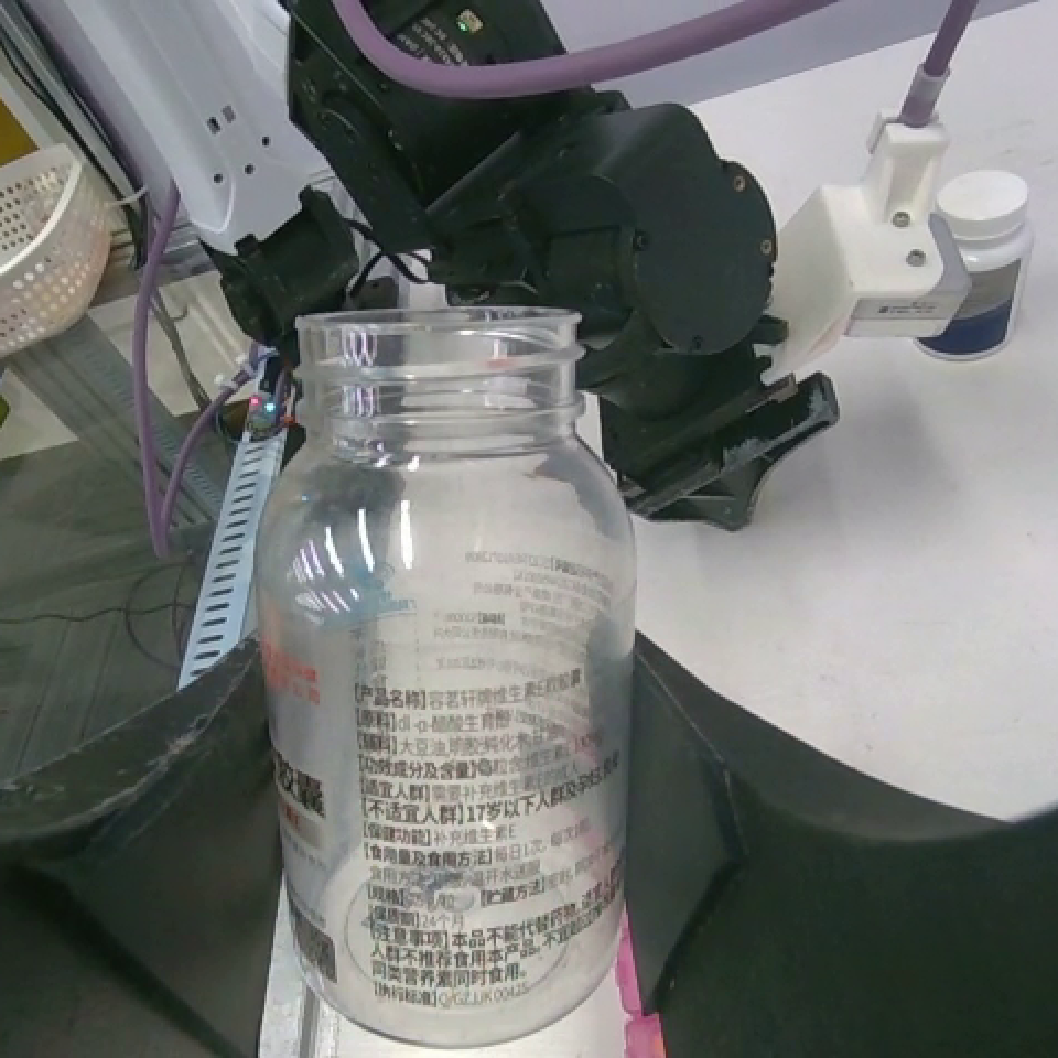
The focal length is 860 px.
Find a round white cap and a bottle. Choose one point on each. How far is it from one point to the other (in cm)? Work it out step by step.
Round white cap: at (981, 203), depth ≈ 40.3 cm
Bottle: at (444, 556), depth ≈ 9.7 cm
Difference across the image ≈ 29.5 cm
Depth difference = 40.3 - 9.7 = 30.6 cm
Straight-line distance = sqrt(difference across the image^2 + depth difference^2) = sqrt(29.5^2 + 30.6^2) = 42.5 cm
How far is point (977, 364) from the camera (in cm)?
45.5
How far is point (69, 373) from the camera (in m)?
0.823
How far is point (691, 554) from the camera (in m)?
0.445
